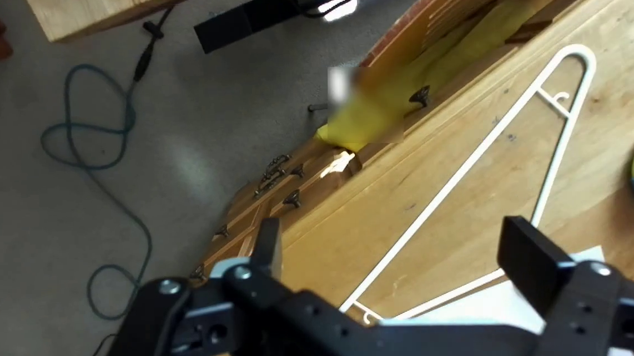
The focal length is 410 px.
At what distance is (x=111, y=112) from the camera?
118.7 centimetres

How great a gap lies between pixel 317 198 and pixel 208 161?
803 mm

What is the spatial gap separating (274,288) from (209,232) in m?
1.228

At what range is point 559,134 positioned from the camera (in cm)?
42.9

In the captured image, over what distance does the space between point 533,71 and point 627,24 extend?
94mm

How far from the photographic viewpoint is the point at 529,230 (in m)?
0.142

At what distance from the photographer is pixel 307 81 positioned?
114.4 centimetres

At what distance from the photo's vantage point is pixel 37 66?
115.6cm

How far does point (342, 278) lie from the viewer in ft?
1.576

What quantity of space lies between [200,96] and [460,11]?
826 mm

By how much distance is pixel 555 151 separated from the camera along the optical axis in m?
0.433

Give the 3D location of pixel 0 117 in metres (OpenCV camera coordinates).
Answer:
(-0.929, -0.179, 1.197)

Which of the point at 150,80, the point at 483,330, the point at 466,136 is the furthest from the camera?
the point at 150,80

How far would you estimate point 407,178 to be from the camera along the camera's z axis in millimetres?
445

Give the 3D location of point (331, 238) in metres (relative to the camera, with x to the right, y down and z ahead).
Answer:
(0.016, 0.070, 0.466)

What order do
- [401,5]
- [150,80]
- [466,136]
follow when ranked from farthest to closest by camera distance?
[150,80]
[401,5]
[466,136]

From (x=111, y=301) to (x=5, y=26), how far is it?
2.894ft

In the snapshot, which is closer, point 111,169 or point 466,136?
point 466,136

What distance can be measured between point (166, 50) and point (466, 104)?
95.5 cm

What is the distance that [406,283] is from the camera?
481mm

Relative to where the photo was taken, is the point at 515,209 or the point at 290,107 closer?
the point at 515,209

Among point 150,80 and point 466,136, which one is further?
point 150,80

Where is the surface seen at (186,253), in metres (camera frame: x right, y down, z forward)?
(-0.420, 0.243, 1.305)
